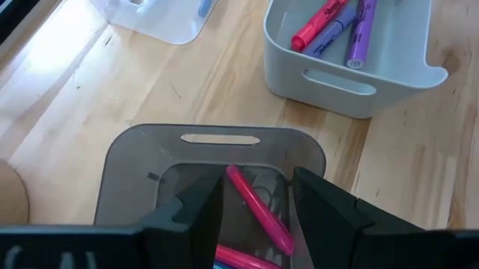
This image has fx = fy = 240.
Question: Which side of the purple marker @ (361,30) are the gripper jaws on in the image, right or left?
Answer: Left.

Question: quick one: does the pink marker @ (277,231) move right or left to get to the purple marker @ (361,30)?
Answer: Right.

Question: Picture-wise, is the pink marker @ (277,231) up or down from the purple marker @ (361,30)?
Answer: Down.

Question: Would the fingertips go beyond being level with the pink marker @ (277,231) if the gripper moved 10 cm the way it points? True or false?
Answer: True.

